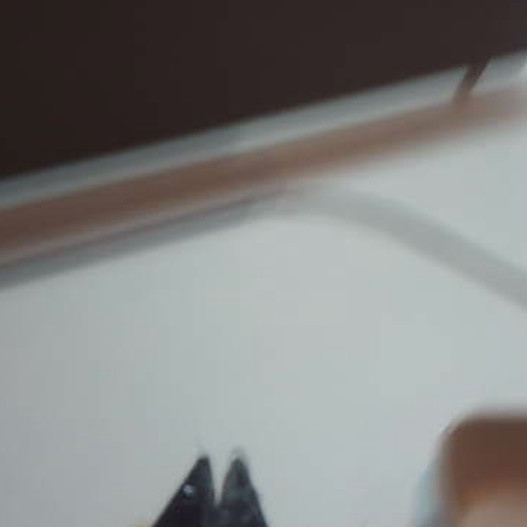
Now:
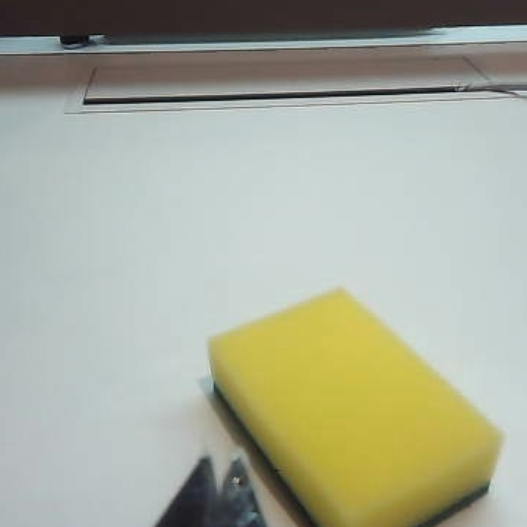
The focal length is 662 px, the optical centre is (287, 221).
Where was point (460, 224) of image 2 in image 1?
[258, 376]
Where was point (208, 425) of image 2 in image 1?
out of view
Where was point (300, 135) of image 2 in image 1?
[118, 295]
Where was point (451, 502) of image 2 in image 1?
out of view
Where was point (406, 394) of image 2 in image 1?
out of view
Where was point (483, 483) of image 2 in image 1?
out of view
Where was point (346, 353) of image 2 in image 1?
out of view
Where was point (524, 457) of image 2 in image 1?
out of view
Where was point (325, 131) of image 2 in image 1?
[140, 284]
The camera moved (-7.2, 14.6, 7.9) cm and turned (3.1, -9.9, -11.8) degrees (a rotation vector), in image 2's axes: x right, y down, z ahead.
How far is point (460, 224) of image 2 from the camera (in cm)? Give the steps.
In image 1: (258, 376)
Lens distortion: small
Without the rotation = (258, 376) rotated by (-3.1, 9.9, 11.8) degrees = (337, 417)
Disparity in y = 417 - 224 = 193 px
Pixels from centre = 417 - 221 = 196 px
Depth = (focal length · move down - pixels from centre · move ahead) / disparity = (662 · 14.6 - 196 · 7.9) / 193 = (9665.2 - 1548.4) / 193 = 8116.8 / 193 = 42.1 cm
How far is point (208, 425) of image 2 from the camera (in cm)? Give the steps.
In image 1: out of view, so can't triangulate
Depth ≈ 28.5 cm
